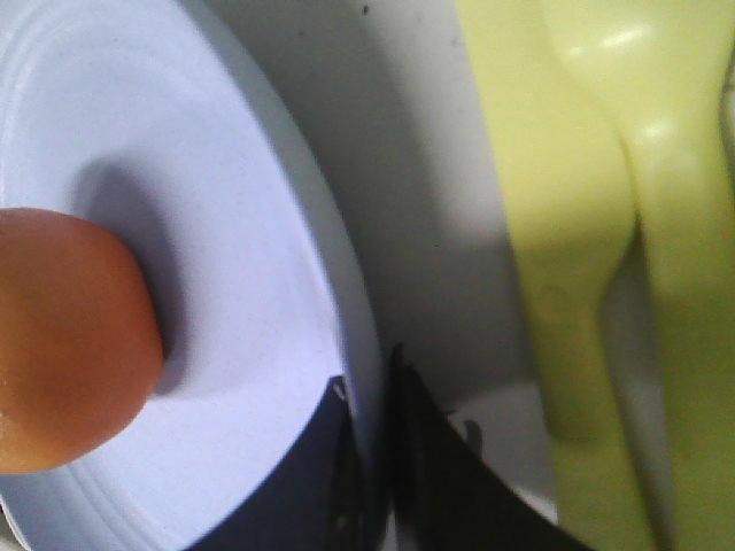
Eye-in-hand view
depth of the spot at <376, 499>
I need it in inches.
3.9 in

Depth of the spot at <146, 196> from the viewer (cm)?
15.9 cm

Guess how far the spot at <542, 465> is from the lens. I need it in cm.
10.7 cm

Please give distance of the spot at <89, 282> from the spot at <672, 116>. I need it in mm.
131 mm

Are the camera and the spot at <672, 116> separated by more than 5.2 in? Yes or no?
no

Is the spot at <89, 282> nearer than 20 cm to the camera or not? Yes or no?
yes

